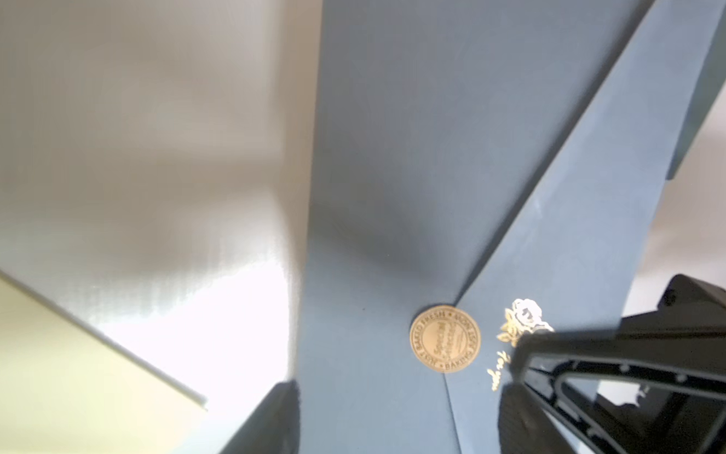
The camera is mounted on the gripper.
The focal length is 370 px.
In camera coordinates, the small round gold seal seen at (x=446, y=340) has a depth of 0.139 m.
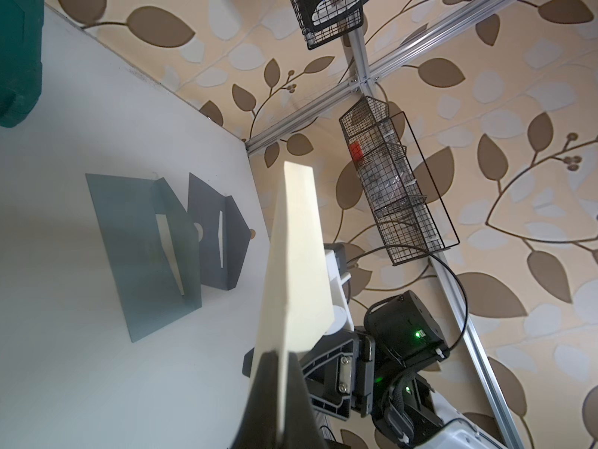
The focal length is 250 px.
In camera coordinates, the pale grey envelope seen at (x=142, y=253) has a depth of 0.348 m.
